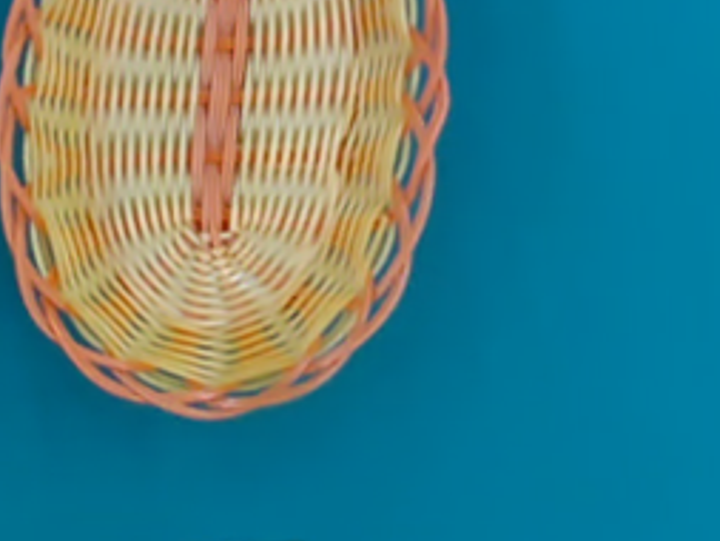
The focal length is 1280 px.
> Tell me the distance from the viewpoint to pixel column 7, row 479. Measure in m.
0.456 metres.
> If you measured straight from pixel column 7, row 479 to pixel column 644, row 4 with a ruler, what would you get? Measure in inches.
11.5 inches.
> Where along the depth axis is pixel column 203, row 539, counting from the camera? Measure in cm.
46.6 centimetres.
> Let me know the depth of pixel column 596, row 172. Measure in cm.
48.5 centimetres.
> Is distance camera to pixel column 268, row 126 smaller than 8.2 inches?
No.
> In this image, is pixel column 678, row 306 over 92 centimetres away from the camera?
No.
